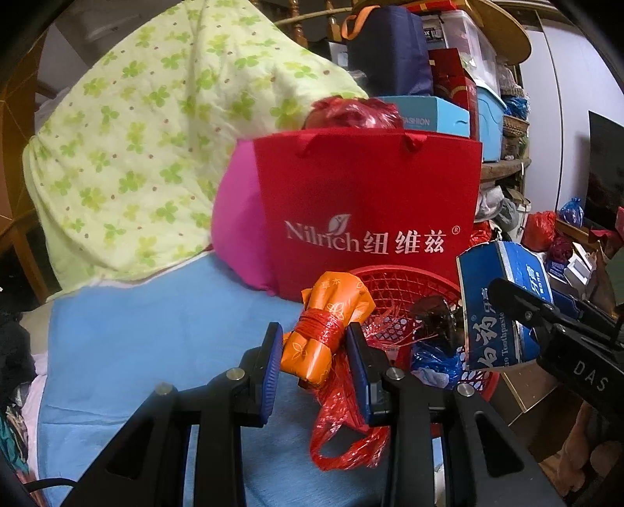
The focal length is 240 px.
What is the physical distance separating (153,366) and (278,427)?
28.1cm

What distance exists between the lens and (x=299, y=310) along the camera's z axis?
18.65 inches

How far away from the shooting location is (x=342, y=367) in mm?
117

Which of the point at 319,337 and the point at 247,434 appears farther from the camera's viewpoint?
the point at 247,434

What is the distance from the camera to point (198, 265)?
0.71 m

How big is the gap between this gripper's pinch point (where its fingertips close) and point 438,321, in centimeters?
19.1

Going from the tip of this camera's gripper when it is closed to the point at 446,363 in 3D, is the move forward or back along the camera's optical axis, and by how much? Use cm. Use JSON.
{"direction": "forward", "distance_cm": 10.6}

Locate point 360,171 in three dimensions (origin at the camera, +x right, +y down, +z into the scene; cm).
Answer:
(5.9, -11.6, 26.9)

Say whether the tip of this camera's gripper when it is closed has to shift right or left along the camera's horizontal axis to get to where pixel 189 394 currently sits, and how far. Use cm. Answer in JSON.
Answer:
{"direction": "left", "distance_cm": 4.3}

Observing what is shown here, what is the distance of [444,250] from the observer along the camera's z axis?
0.32m

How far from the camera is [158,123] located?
0.71 m

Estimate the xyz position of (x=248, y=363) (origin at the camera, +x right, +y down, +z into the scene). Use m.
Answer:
(-0.025, 0.038, 0.087)

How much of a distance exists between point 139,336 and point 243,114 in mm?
686

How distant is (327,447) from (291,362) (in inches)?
8.85

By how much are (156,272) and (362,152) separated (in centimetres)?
77.6

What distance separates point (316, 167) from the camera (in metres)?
0.29

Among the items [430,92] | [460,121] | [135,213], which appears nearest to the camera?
[460,121]

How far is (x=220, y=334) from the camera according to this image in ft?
1.42

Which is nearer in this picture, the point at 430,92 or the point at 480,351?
the point at 480,351

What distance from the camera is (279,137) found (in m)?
0.29

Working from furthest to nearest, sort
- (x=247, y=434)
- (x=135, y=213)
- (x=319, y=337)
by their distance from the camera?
(x=135, y=213), (x=247, y=434), (x=319, y=337)

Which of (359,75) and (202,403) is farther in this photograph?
(359,75)

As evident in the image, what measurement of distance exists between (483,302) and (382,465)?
0.23 meters

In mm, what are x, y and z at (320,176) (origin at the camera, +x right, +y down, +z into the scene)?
(12, -117, 295)

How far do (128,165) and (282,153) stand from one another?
2.816 ft

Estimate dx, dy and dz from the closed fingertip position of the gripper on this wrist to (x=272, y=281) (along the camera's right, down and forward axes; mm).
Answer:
(-86, -5, 391)

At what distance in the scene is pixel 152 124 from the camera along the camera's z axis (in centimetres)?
69.5
